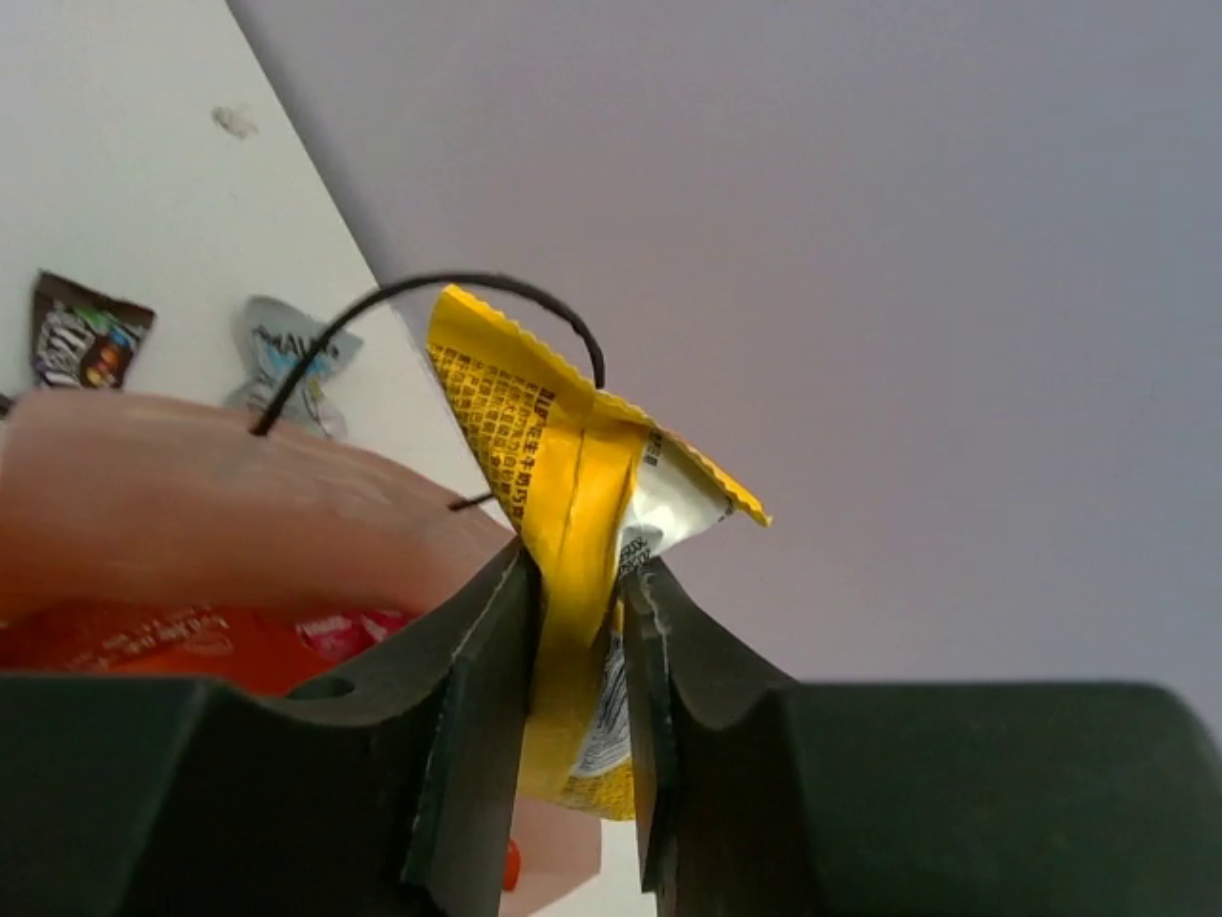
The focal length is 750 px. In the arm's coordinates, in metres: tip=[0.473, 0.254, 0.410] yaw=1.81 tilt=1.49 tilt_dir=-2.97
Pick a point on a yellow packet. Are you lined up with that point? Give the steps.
Yellow packet: at (573, 478)
Going straight down, the gripper lands at: (579, 553)
Offset right in the image ~ -0.020 m
Offset up in the image ~ -0.002 m
Image right, in the arm's axes = (cos(yaw), sin(yaw)) = (cos(1.81), sin(1.81)) = (-0.237, 0.972)
Image up, in the arm's axes = (-sin(yaw), cos(yaw)) = (-0.972, -0.237)
Move = offset right * image right + offset up * image up = -0.020 * (-0.237, 0.972) + (-0.002) * (-0.972, -0.237) = (0.007, -0.019) m
New position = tip + move = (0.473, 0.254) + (0.007, -0.019) = (0.480, 0.235) m
Distance to move = sqrt(0.007**2 + (-0.019)**2) = 0.02025 m
Lined up (within 0.02 m)? 0.02025 >= 0.02, so no
